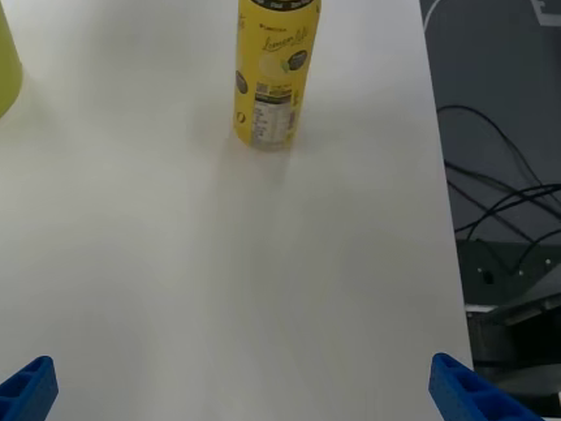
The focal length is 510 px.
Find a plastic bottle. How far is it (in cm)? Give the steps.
Location: (277, 41)
Edge pixels: (237, 31), (315, 35)
Apparent span = √((315 - 237)² + (35 - 31)²) = 78 px
Actual span ≈ 5.7 cm
Distance from the camera = focal length · actual span / apparent span = 510 · 5.7 / 78 = 37.3 cm
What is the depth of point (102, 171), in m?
0.473
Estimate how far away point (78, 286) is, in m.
0.420
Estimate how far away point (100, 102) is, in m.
0.513
